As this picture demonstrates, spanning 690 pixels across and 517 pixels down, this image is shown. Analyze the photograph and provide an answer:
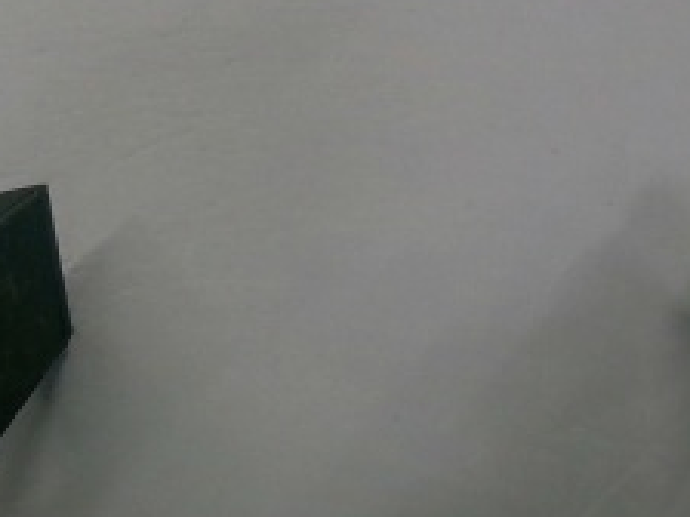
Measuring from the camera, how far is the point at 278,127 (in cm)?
11.2

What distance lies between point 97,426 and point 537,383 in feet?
0.205

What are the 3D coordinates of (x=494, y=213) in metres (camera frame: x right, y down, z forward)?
(0.024, -0.007, 0.107)

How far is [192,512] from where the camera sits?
0.089 m

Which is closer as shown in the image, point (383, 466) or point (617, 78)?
point (383, 466)

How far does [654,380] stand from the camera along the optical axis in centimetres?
9.8

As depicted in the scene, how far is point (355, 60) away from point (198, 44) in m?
0.028

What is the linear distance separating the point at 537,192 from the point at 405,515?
5.4 cm

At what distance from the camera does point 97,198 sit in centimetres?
10.6

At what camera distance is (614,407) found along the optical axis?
9.6 cm

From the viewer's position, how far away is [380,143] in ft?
0.364

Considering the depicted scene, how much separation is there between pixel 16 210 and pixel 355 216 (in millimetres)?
49

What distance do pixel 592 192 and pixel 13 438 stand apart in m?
0.094

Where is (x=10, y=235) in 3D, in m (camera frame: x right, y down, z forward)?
(-0.038, -0.003, 0.075)

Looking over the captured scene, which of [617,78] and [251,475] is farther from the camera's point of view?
[617,78]

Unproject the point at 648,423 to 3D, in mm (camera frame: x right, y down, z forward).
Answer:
(43, 23, 96)

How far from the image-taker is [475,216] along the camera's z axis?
0.350ft

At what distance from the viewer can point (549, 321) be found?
101 millimetres

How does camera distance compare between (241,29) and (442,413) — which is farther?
(241,29)

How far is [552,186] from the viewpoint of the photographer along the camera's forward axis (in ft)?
0.357

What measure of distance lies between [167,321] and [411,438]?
1.53 inches
